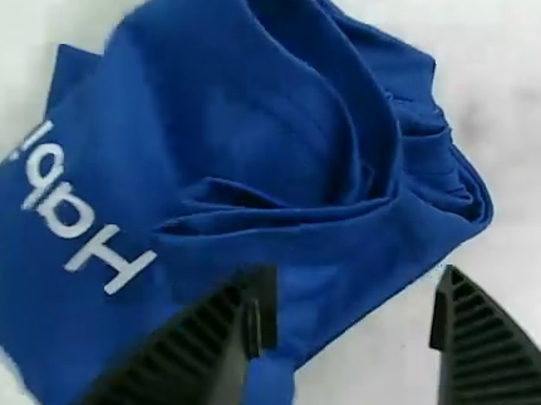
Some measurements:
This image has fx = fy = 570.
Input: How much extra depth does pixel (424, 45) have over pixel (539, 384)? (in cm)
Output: 10.1 cm
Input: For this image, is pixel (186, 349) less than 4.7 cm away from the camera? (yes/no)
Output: No
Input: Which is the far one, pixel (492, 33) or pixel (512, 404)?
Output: Pixel (492, 33)
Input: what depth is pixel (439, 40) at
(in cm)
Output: 18.9 cm
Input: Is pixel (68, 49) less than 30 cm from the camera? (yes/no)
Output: Yes
